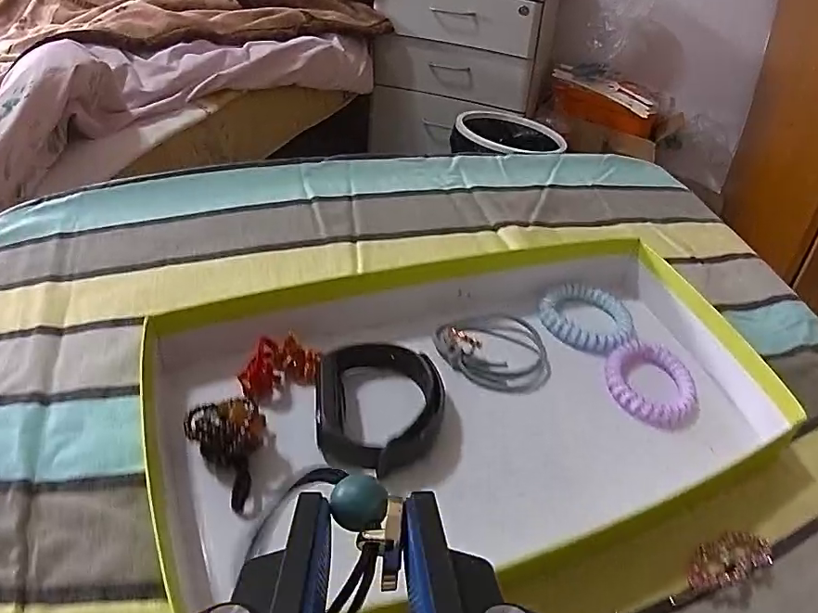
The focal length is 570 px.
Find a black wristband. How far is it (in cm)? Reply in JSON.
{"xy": [377, 404], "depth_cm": 25.0}
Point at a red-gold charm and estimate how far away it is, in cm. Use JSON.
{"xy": [275, 363], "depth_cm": 25.4}
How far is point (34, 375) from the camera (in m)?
0.250
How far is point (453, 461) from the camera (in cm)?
23.0
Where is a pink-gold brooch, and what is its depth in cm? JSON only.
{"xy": [730, 562], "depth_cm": 19.5}
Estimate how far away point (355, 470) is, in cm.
22.2
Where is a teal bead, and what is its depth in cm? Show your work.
Pixel: (361, 502)
Opposite edges: (335, 484), (382, 522)
Size in pixels = sqrt((382 - 335)**2 + (522 - 484)**2) = 60 px
True size ~ 1.3 cm
Distance = focal length * true size / size in pixels = 570 * 1.3 / 60 = 12.3 cm
